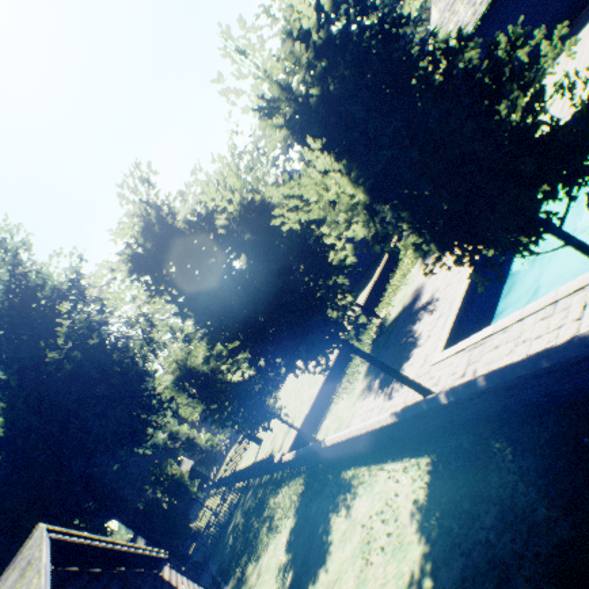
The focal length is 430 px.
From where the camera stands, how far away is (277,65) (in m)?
5.61

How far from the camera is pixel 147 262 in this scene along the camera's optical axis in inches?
399

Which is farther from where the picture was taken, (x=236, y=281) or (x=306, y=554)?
(x=306, y=554)

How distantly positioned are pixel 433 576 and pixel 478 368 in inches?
172

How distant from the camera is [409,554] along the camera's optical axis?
7704 millimetres

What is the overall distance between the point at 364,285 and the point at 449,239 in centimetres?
2933

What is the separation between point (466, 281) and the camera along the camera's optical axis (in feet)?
44.0

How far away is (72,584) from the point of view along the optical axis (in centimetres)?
655

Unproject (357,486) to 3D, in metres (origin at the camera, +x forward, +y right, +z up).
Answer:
(11.74, 1.71, -5.30)

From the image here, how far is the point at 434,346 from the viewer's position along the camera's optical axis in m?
12.7

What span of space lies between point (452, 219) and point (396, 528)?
253 inches

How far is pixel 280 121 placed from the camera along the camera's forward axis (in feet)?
19.6

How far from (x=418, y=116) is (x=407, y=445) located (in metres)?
8.30

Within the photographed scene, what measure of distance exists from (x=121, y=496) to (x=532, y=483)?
1849 inches

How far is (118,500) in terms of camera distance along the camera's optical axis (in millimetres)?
42683

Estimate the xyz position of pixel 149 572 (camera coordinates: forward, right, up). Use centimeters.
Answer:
(1102, -396, -762)

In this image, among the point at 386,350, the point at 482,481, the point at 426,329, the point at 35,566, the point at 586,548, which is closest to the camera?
the point at 35,566

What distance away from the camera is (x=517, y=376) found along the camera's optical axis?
658cm

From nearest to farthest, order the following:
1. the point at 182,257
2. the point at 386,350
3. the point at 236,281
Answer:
the point at 236,281 < the point at 182,257 < the point at 386,350

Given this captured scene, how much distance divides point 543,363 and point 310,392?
2335 centimetres

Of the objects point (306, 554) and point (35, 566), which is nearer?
point (35, 566)

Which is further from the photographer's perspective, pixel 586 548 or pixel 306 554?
pixel 306 554

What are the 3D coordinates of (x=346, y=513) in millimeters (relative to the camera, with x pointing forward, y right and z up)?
(11319, 1376, -5875)
